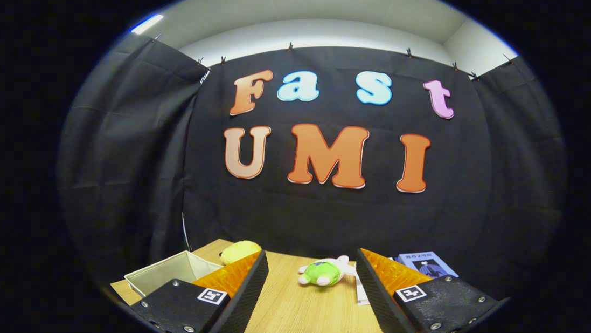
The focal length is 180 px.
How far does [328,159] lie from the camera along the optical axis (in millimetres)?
815

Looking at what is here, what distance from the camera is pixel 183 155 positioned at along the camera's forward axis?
3.411 ft

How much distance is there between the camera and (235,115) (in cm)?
101.9

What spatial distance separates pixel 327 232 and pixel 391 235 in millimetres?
316

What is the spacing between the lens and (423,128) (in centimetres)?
70.5

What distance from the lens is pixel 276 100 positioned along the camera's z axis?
94.7cm

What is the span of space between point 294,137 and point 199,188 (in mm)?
711

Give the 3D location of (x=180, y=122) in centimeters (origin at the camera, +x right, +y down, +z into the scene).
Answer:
(-81.3, -36.6, 102.3)

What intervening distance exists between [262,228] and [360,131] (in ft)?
2.478

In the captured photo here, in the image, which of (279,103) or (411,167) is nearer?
(411,167)

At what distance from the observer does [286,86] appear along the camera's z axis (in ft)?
3.102

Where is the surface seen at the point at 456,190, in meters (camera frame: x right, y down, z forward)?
(0.810, 0.121, 0.610)

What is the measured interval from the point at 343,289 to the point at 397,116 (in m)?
0.899

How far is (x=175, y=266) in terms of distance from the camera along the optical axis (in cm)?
32.8

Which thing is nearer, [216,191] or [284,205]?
[284,205]

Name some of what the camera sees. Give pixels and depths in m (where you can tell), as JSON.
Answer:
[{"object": "pale fabric bin", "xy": [164, 276]}, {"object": "blue booklet", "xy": [425, 263], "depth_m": 0.395}, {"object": "wooden table", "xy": [296, 318]}]

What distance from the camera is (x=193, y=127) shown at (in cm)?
110.8

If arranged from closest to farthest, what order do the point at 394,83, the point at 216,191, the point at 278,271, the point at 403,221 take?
the point at 278,271 → the point at 403,221 → the point at 394,83 → the point at 216,191
